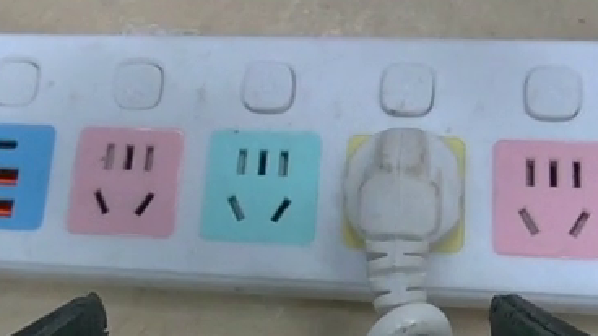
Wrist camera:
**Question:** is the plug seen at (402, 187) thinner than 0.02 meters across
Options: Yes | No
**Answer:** No

